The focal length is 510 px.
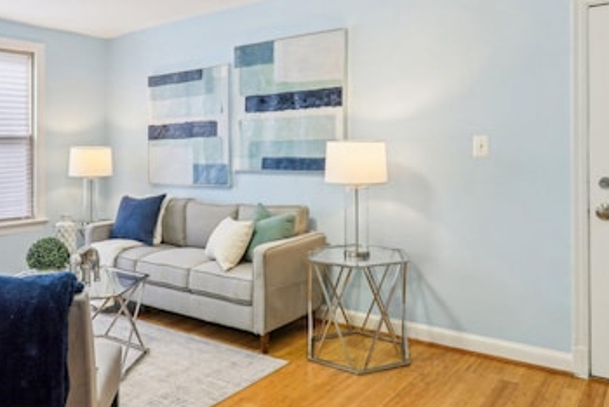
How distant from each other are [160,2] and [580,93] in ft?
10.1

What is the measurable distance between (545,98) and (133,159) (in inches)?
148

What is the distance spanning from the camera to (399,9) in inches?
132

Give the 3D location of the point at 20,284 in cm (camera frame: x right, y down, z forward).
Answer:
(-87, 24, 151)

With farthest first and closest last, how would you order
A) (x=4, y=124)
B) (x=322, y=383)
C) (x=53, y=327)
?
(x=4, y=124) > (x=322, y=383) > (x=53, y=327)

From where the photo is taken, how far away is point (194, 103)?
14.7 feet

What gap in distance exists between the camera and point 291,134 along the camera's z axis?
3.88m

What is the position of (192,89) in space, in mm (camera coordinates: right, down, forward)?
(-1027, -1044, 4463)

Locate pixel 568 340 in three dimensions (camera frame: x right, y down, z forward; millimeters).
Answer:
(1465, 750, 3013)

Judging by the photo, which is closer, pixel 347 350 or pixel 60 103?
pixel 347 350

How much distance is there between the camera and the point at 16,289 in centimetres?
149

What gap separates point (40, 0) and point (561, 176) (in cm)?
389

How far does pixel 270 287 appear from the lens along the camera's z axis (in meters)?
3.20

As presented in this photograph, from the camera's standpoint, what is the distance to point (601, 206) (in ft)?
9.43

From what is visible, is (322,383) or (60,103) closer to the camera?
(322,383)

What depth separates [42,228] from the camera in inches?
183

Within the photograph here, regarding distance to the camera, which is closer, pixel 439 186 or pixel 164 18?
pixel 439 186

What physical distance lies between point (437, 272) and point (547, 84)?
4.32 ft

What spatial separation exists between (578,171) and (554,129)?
26 cm

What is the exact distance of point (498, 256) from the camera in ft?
10.4

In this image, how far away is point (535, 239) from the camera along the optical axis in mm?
3057

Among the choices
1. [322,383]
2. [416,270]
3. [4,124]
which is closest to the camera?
[322,383]

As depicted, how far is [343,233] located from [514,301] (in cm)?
118
